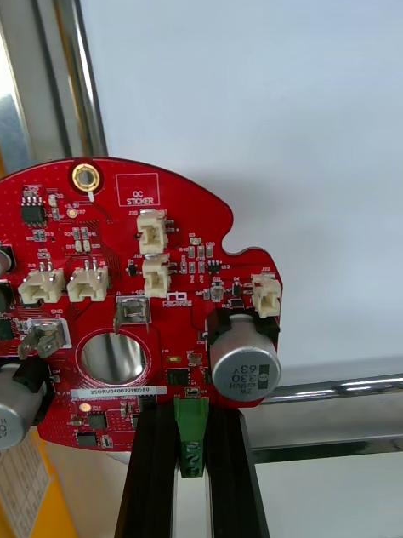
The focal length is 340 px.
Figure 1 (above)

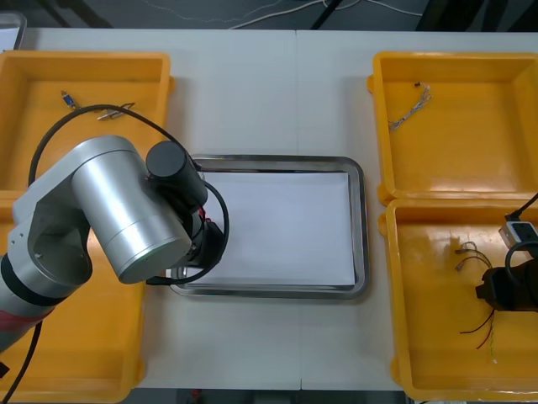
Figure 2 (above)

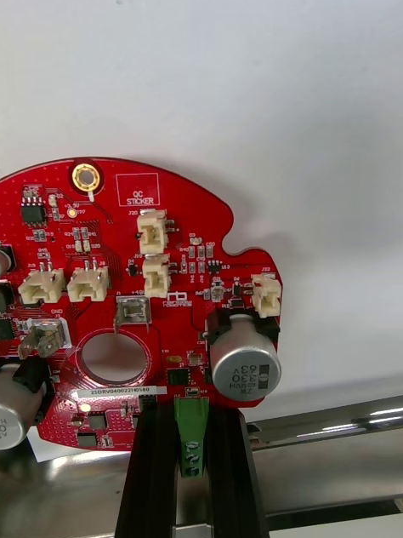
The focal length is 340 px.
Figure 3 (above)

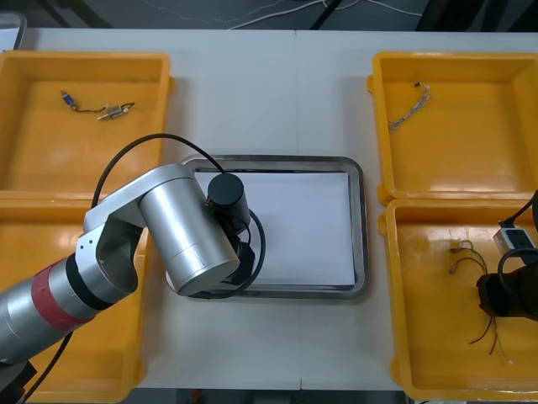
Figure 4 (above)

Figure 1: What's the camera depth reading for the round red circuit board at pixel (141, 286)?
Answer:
9.0 centimetres.
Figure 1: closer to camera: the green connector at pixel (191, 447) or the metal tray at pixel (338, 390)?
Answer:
The green connector.
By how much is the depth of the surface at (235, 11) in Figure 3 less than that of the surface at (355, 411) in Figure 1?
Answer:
9.7 centimetres.
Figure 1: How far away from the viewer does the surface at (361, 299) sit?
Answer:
16.3 centimetres.
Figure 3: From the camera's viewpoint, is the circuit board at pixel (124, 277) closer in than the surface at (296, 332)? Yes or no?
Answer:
Yes.
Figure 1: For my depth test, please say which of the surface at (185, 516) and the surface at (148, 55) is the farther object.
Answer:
The surface at (185, 516).
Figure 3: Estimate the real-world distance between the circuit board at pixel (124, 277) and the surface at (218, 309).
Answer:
2.7 centimetres.
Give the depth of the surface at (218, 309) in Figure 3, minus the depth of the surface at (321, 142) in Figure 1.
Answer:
-4.1 centimetres.
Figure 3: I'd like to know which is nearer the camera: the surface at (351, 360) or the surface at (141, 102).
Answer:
The surface at (141, 102).
